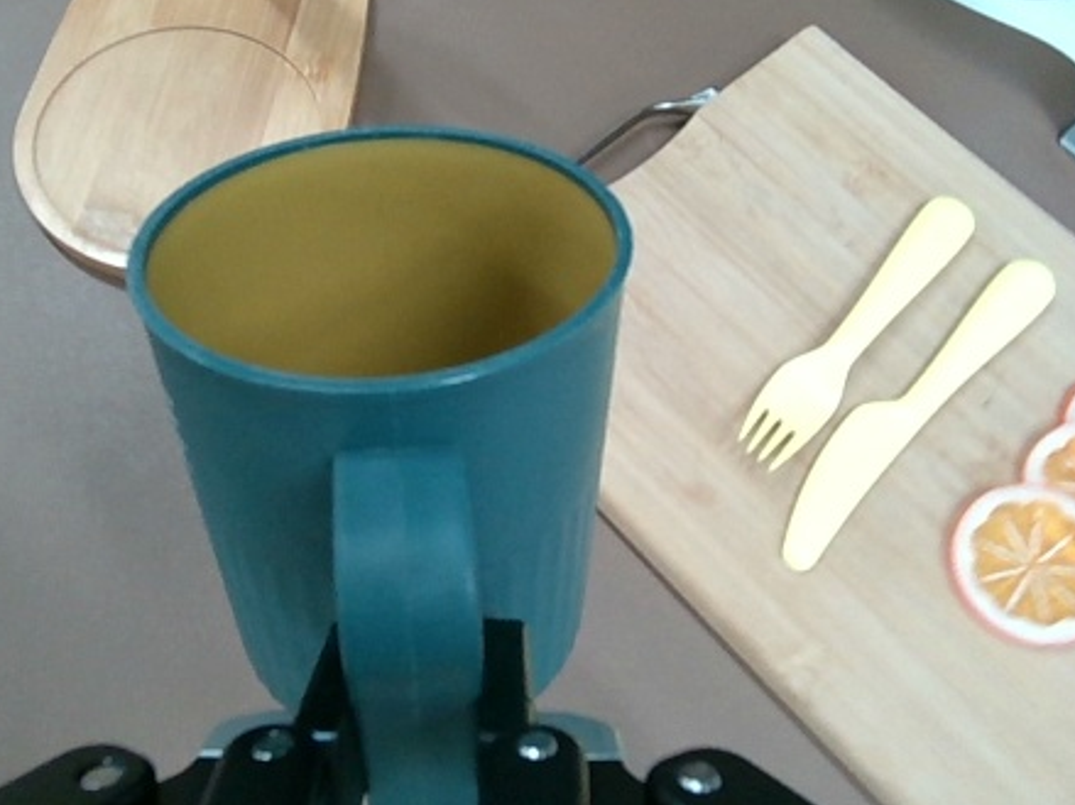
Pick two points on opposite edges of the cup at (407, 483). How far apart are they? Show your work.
Actual span ≈ 7.1 cm
Edge pixels: (214, 546), (606, 419)
Apparent span = sqrt((606 - 214)^2 + (546 - 419)^2) = 412 px
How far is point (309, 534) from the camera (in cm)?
14.7
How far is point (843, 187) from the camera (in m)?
0.410
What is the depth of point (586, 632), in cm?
34.1
